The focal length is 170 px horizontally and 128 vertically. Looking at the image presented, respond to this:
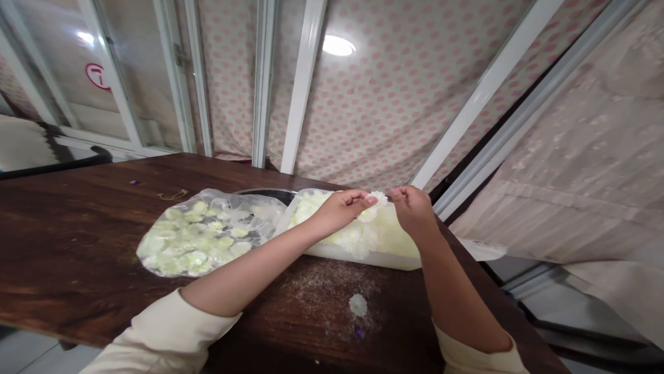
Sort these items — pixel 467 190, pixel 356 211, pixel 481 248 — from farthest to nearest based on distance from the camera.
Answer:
pixel 467 190 > pixel 481 248 > pixel 356 211

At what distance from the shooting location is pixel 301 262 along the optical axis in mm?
352

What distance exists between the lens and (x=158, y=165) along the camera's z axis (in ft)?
2.052

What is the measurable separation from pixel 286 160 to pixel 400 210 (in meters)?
0.635

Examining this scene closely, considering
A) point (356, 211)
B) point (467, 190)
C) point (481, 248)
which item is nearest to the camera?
point (356, 211)

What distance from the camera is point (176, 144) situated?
92.9 cm

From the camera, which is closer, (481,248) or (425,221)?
(425,221)

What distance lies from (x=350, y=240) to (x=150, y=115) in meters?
1.209

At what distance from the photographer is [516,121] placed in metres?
0.598

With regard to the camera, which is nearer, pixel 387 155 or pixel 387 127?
pixel 387 127

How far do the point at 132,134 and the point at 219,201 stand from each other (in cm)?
93.0

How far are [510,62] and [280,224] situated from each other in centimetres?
90.1

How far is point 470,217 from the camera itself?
2.428 feet

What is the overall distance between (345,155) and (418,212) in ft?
1.960

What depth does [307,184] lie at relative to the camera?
2.621 ft

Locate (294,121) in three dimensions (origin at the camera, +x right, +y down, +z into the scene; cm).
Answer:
(-14.7, -34.3, 67.8)

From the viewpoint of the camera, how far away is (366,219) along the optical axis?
0.254 meters

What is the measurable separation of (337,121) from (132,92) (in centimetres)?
92.6

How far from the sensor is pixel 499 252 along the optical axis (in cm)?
64.1

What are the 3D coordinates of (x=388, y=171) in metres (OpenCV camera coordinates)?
(0.268, -0.096, 0.814)

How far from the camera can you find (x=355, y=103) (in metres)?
0.675

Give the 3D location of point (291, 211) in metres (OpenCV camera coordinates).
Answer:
(-0.097, 0.076, 0.407)
